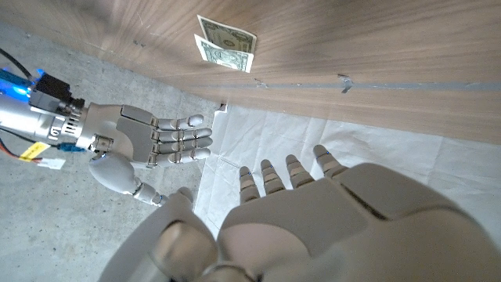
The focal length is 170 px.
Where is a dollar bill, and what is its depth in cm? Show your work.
Location: (232, 38)
Edge pixels: (202, 28), (254, 46)
Size in pixels = sqrt((254 - 202)**2 + (46 - 28)**2) = 55 px
Real size ~ 6.5 cm
Depth = focal length * real size / size in pixels = 170 * 6.5 / 55 = 20.1 cm
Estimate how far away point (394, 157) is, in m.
0.400
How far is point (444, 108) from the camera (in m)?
0.284
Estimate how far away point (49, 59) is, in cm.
58.5
